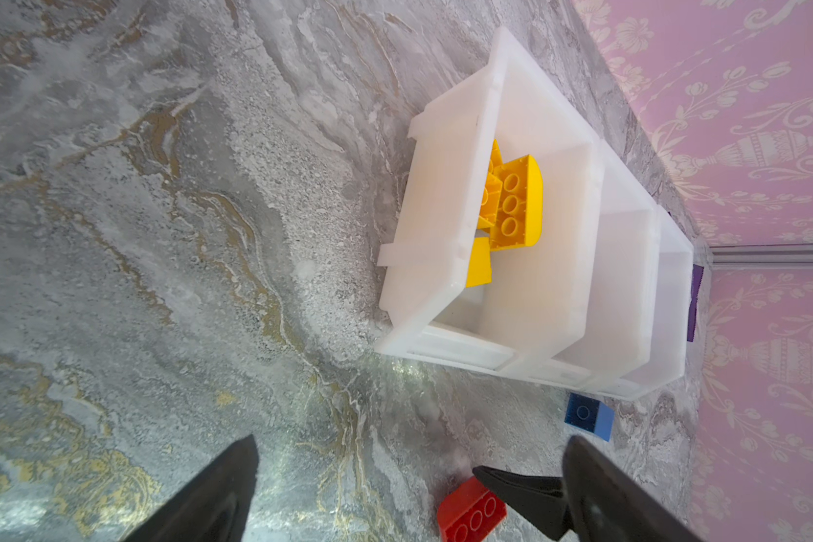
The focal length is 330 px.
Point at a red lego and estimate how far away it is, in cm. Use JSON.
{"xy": [470, 513], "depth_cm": 24.6}
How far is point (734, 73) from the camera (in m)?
0.428
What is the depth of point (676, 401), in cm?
58.2
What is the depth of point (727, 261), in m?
0.748
